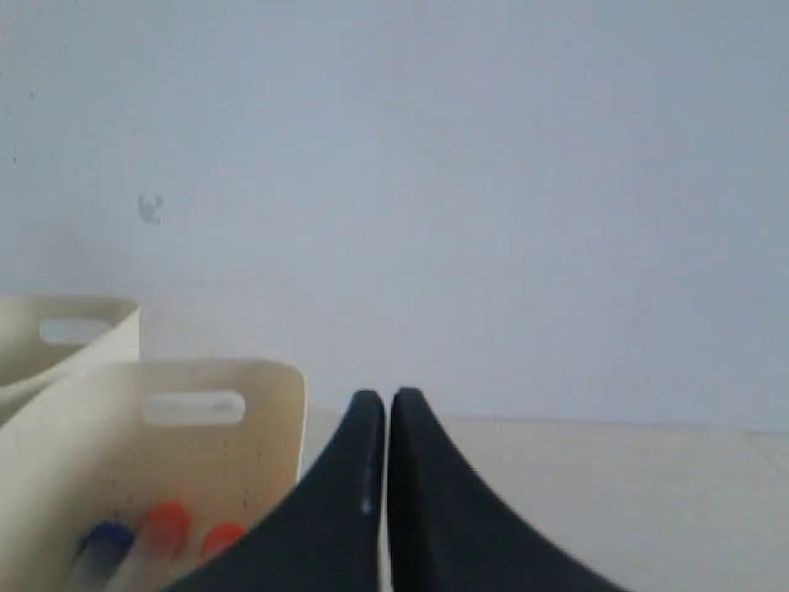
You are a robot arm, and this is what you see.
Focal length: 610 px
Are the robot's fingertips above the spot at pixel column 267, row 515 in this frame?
yes
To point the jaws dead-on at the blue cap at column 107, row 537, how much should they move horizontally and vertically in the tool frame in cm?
left: 20.9 cm; down: 27.6 cm
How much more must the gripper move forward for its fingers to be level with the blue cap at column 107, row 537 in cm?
about 26.1 cm
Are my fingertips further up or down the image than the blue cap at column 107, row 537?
up
